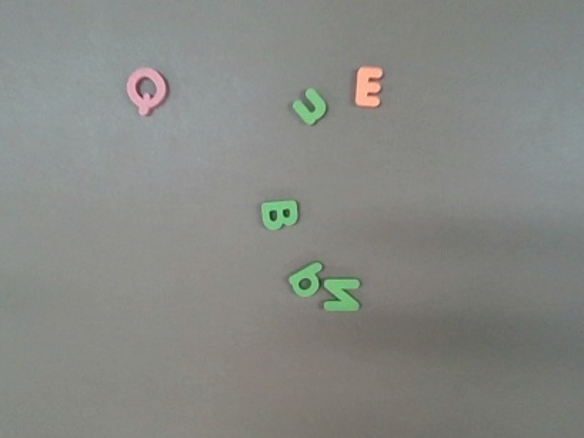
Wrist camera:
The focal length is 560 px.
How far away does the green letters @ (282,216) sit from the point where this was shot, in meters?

0.495 m.

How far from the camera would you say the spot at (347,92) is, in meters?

0.490 m.

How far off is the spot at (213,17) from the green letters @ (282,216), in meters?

0.178 m.

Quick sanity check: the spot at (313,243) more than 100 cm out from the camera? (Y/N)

N.

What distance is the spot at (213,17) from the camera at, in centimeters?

48.5 cm.

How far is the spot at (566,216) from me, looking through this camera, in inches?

19.7 in.

